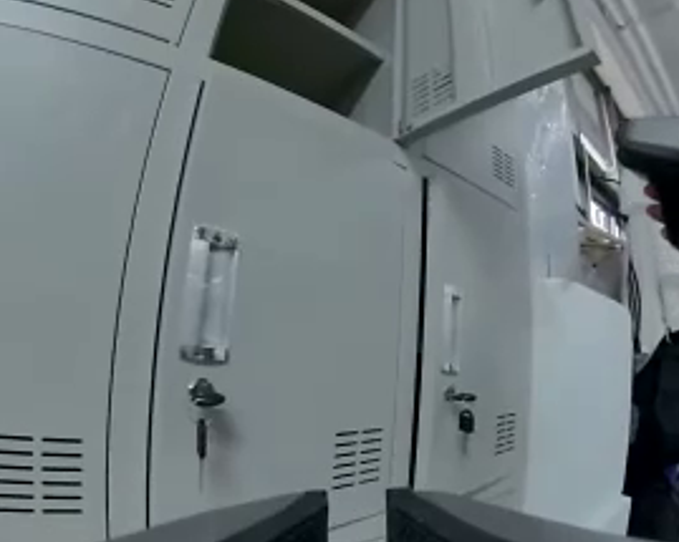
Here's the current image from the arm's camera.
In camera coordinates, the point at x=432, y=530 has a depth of 3.1in.
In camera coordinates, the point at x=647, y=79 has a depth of 171.2in.
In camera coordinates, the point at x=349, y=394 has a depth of 14.9in.
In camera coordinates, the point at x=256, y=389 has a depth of 12.7in.
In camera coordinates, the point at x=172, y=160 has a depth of 12.4in.
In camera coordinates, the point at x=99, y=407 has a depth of 9.9in.
